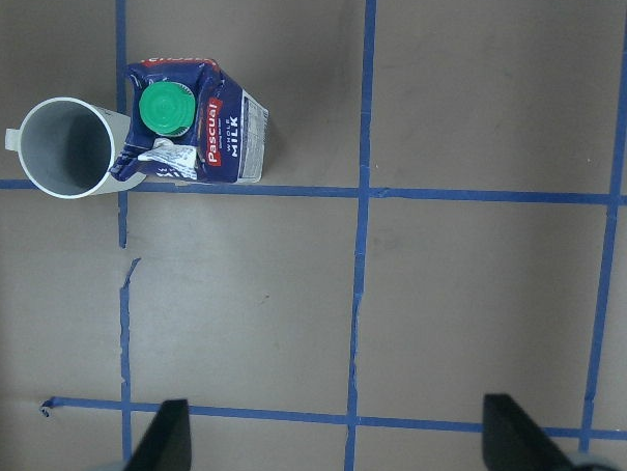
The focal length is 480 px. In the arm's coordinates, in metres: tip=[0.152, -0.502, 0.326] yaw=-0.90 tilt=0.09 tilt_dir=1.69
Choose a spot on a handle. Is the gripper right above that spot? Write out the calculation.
Handle: pixel (10, 134)
Spot straight below the gripper: (335, 269)
Gap right in the picture ≈ -0.272 m
Gap up in the picture ≈ 0.130 m
Picture right, in the arm's axes = (cos(yaw), sin(yaw)) = (cos(-0.90), sin(-0.90)) = (0.622, -0.783)
Picture up, in the arm's axes = (-sin(yaw), cos(yaw)) = (0.783, 0.622)
Move = gap right × picture right + gap up × picture up = -0.272 × (0.622, -0.783) + 0.130 × (0.783, 0.622) = (-0.067, 0.294) m
New position = tip + move = (0.152, -0.502) + (-0.067, 0.294) = (0.085, -0.208) m
Distance to move = √((-0.067)² + 0.294²) = 0.302 m
Lined up (within 0.02 m)? 0.302 ≥ 0.02, so no
